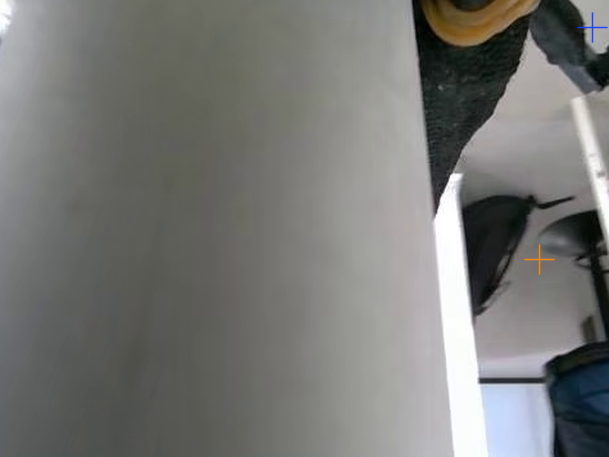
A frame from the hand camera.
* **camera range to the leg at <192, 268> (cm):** 4.6
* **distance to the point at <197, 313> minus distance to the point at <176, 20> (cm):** -2.4
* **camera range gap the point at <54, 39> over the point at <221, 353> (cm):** 2.3
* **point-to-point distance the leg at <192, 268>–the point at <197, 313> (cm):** 0.4
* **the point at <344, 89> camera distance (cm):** 6.8
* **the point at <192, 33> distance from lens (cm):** 7.0
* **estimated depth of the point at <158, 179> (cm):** 5.3
